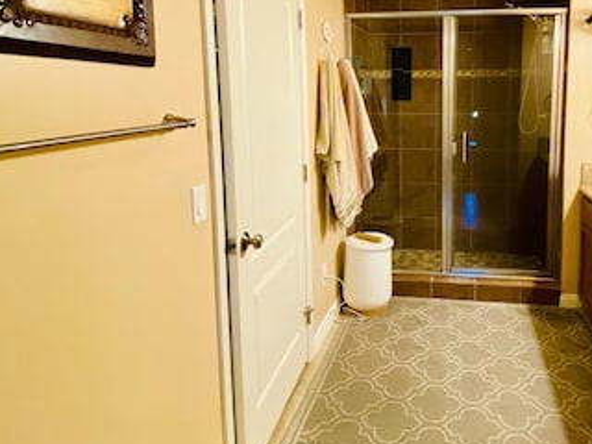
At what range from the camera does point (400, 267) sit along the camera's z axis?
11.5 feet

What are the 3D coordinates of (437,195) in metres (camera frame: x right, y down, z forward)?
(1.19, -0.23, 3.62)

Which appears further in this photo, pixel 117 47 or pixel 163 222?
pixel 163 222

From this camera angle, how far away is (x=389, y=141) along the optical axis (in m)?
3.72

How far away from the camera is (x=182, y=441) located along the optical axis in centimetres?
159

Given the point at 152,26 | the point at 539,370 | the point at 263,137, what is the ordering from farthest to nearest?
the point at 539,370
the point at 263,137
the point at 152,26

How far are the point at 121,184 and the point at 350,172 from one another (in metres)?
1.72

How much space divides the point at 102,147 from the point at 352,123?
1855 millimetres

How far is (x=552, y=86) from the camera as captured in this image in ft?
8.56

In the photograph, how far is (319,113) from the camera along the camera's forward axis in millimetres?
2547

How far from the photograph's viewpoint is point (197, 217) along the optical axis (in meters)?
1.52

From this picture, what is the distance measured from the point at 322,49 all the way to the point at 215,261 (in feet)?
5.00

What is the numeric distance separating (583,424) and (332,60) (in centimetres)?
224

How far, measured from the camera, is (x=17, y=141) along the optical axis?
0.93 meters

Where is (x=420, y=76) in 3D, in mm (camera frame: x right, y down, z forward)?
(1036, -1210, 3465)

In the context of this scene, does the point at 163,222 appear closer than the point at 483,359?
Yes

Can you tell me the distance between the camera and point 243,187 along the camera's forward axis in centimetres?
171

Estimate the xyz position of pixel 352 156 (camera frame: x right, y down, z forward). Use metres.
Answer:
(0.37, -0.42, 2.76)

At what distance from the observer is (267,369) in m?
2.08

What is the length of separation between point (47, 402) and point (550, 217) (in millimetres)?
2821

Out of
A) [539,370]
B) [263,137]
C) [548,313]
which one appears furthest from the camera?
[548,313]

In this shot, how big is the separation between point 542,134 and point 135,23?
2.82 metres

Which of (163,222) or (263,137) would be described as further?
(263,137)
